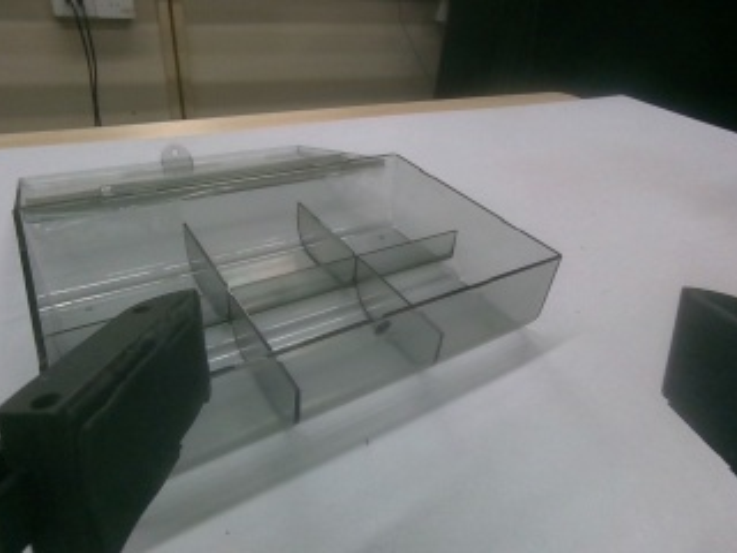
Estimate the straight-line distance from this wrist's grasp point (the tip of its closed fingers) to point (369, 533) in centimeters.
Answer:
7.8

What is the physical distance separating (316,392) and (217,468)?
0.04m

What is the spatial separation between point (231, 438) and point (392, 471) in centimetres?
5.4

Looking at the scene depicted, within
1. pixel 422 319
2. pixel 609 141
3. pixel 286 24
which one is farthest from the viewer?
pixel 286 24

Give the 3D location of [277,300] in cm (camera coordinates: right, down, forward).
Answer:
(-3.9, 1.1, 22.0)

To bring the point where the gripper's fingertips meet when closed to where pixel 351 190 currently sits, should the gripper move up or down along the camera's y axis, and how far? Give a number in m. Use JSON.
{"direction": "up", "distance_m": 0.056}

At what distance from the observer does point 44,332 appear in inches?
5.85

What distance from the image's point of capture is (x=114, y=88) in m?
1.28

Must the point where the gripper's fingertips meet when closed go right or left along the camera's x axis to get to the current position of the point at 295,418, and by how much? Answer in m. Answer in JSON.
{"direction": "left", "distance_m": 0.038}

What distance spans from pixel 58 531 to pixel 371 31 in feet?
5.54

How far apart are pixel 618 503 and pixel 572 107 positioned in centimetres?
52.7

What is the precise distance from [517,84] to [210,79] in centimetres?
83.2

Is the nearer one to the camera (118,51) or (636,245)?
(636,245)

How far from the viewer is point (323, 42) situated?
4.894 ft

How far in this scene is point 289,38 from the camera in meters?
1.44

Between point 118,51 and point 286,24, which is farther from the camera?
point 286,24

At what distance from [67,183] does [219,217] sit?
0.418 feet

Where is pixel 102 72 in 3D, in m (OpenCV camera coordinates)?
(-0.653, -0.502, 1.248)

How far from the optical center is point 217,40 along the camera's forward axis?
135.1 centimetres

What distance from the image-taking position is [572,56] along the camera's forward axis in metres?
1.11

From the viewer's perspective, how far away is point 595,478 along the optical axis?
0.554ft

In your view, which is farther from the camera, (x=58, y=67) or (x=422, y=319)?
(x=58, y=67)

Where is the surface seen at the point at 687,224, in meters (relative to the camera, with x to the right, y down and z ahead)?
(0.228, -0.037, 0.346)

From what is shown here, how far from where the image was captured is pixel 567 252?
29.9cm

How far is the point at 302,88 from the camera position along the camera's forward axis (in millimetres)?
1532

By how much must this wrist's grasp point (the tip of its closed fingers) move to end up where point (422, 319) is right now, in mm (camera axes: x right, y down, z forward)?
(5, 7, 58)

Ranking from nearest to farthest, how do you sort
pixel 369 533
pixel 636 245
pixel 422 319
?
1. pixel 369 533
2. pixel 422 319
3. pixel 636 245
